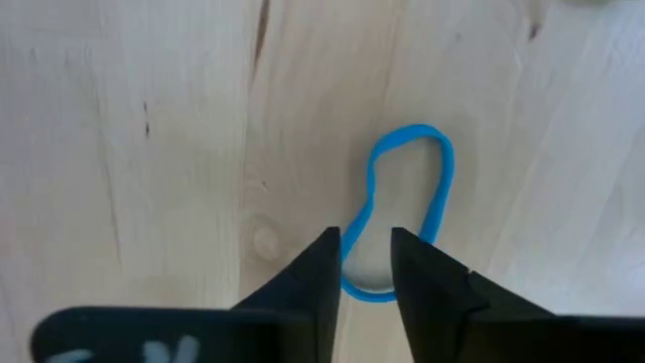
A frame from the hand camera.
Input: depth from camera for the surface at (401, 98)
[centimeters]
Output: 10.9
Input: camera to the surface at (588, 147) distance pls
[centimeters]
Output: 11.7
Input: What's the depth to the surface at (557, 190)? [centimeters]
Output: 12.2
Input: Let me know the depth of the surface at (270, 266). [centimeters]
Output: 12.8
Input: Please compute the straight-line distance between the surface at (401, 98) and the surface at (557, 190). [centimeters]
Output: 7.0
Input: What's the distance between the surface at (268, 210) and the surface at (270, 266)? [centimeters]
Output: 2.4
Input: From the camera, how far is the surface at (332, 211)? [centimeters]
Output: 12.2
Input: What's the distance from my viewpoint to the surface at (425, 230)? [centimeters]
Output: 12.2
